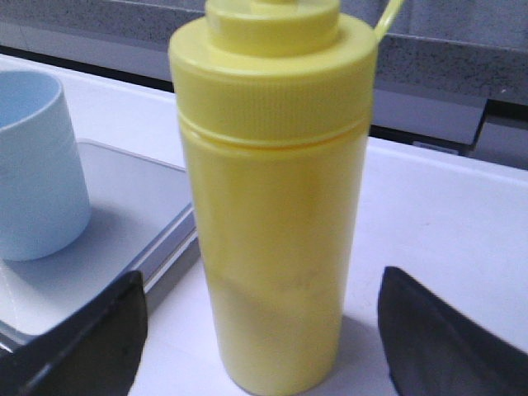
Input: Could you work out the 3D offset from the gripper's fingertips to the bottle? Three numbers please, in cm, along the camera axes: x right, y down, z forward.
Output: (0.0, -5.9, -1.9)
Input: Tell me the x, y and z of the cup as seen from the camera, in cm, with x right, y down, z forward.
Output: (-10.8, 0.8, 20.3)
